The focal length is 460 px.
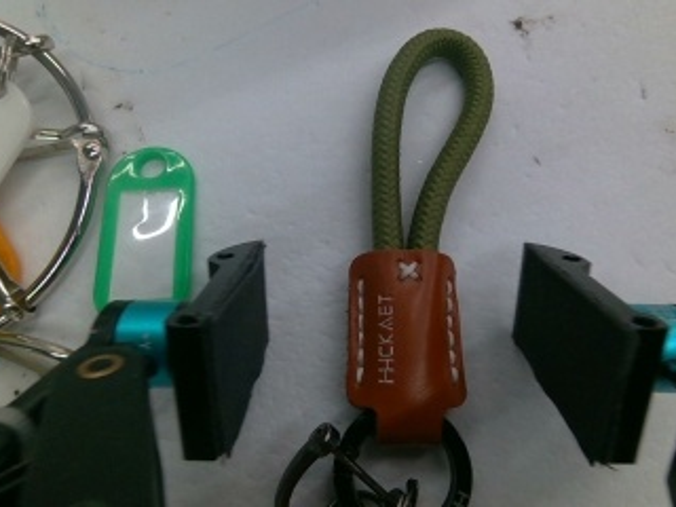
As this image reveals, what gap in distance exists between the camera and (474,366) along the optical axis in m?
0.104

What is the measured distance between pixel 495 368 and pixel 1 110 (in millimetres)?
131

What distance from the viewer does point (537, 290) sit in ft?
0.277

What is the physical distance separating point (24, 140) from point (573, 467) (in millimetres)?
147

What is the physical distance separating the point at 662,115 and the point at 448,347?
92 mm

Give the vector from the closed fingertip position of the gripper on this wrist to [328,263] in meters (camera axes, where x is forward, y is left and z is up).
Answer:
(-0.001, 0.015, 0.005)

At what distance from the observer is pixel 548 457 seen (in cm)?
9.8

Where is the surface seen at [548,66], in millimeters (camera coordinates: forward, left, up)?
(128, -60, 53)

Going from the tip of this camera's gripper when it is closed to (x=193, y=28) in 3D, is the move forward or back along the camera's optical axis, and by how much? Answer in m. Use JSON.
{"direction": "forward", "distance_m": 0.021}

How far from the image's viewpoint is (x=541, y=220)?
0.375ft

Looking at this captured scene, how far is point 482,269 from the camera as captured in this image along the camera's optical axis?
11.1 centimetres

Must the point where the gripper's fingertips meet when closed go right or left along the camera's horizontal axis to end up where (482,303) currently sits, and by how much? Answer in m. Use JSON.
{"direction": "right", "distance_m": 0.022}

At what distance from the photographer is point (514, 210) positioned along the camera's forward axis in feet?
0.378

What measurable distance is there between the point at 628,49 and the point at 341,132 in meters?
0.087

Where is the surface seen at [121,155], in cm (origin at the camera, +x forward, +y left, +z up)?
(12.2, 5.7, 2.6)

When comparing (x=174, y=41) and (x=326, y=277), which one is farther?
(x=174, y=41)

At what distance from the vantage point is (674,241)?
11.2 centimetres

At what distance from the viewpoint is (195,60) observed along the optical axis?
0.430 feet

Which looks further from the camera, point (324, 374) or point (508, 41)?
point (508, 41)

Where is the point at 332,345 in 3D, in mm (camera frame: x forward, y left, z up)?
(106, 1, -21)

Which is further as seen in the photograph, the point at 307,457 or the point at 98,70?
the point at 98,70

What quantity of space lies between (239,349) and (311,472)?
0.040 meters

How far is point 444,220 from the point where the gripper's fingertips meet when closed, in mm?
21

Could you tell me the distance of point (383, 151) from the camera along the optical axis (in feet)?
0.374

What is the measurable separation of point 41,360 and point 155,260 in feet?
0.109
